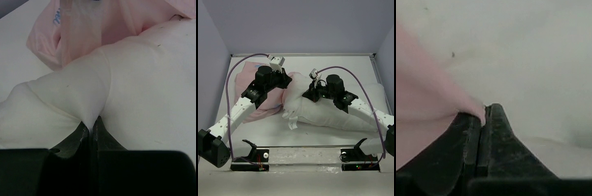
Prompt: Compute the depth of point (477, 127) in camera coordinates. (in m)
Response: ~0.111 m

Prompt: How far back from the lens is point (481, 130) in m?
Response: ~0.109 m

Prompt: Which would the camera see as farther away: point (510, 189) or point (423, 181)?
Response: point (423, 181)

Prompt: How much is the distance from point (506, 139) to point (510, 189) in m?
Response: ~0.067 m

